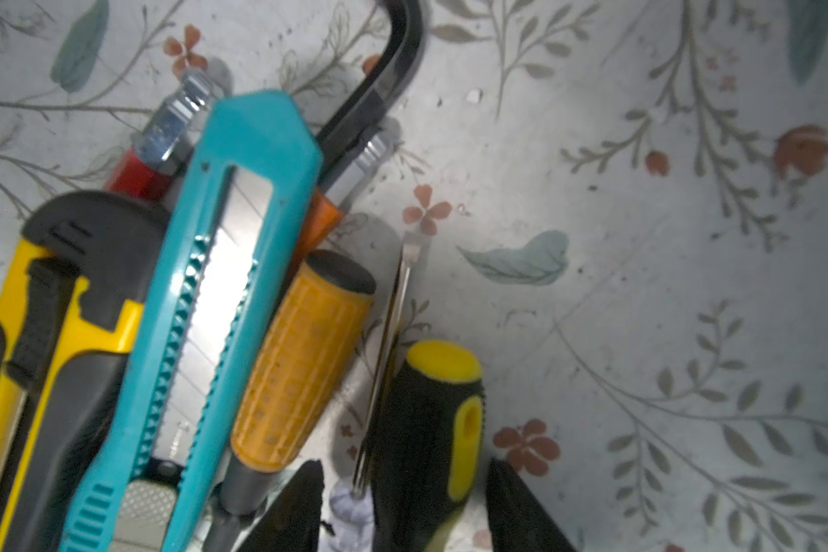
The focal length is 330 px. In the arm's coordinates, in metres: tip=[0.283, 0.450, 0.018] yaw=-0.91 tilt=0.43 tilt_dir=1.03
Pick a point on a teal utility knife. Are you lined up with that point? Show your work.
Teal utility knife: pixel (216, 308)
Where the gripper would land: (403, 479)
Gap right in the image ≈ -0.045 m
Gap up in the image ≈ 0.046 m
Image right, in the arm's axes = (cos(yaw), sin(yaw)) = (cos(-0.91), sin(-0.91)) = (0.614, -0.790)
Image up, in the arm's axes = (-sin(yaw), cos(yaw)) = (0.790, 0.614)
Move = gap right * image right + gap up * image up = -0.045 * (0.614, -0.790) + 0.046 * (0.790, 0.614) = (0.009, 0.064) m
Goal = tip + move = (0.283, 0.450) + (0.009, 0.064) = (0.292, 0.514) m
Distance to move = sqrt(0.009^2 + 0.064^2) = 0.065 m
Lined up (within 0.02 m)? 0.065 >= 0.02, so no
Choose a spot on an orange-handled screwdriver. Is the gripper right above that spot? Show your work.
Orange-handled screwdriver: pixel (302, 359)
Where the gripper would land: (403, 479)
Gap right in the image ≈ -0.022 m
Gap up in the image ≈ 0.036 m
Image right, in the arm's axes = (cos(yaw), sin(yaw)) = (cos(-0.91), sin(-0.91)) = (0.614, -0.790)
Image up, in the arm's axes = (-sin(yaw), cos(yaw)) = (0.790, 0.614)
Move = gap right * image right + gap up * image up = -0.022 * (0.614, -0.790) + 0.036 * (0.790, 0.614) = (0.015, 0.039) m
Goal = tip + move = (0.283, 0.450) + (0.015, 0.039) = (0.298, 0.489) m
Distance to move = sqrt(0.015^2 + 0.039^2) = 0.042 m
Lined up (within 0.02 m)? 0.042 >= 0.02, so no
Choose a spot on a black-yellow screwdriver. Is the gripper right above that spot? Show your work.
Black-yellow screwdriver: pixel (426, 437)
Where the gripper would land: (403, 479)
Gap right in the image ≈ 0.007 m
Gap up in the image ≈ 0.021 m
Image right, in the arm's axes = (cos(yaw), sin(yaw)) = (cos(-0.91), sin(-0.91)) = (0.614, -0.790)
Image up, in the arm's axes = (-sin(yaw), cos(yaw)) = (0.790, 0.614)
Move = gap right * image right + gap up * image up = 0.007 * (0.614, -0.790) + 0.021 * (0.790, 0.614) = (0.021, 0.007) m
Goal = tip + move = (0.283, 0.450) + (0.021, 0.007) = (0.304, 0.457) m
Distance to move = sqrt(0.021^2 + 0.007^2) = 0.022 m
Lined up (within 0.02 m)? 0.022 >= 0.02, so no
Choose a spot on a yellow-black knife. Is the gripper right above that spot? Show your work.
Yellow-black knife: pixel (51, 334)
Where the gripper would land: (403, 479)
Gap right in the image ≈ -0.088 m
Gap up in the image ≈ 0.040 m
Image right, in the arm's axes = (cos(yaw), sin(yaw)) = (cos(-0.91), sin(-0.91)) = (0.614, -0.790)
Image up, in the arm's axes = (-sin(yaw), cos(yaw)) = (0.790, 0.614)
Move = gap right * image right + gap up * image up = -0.088 * (0.614, -0.790) + 0.040 * (0.790, 0.614) = (-0.022, 0.094) m
Goal = tip + move = (0.283, 0.450) + (-0.022, 0.094) = (0.261, 0.544) m
Distance to move = sqrt((-0.022)^2 + 0.094^2) = 0.097 m
Lined up (within 0.02 m)? 0.097 >= 0.02, so no
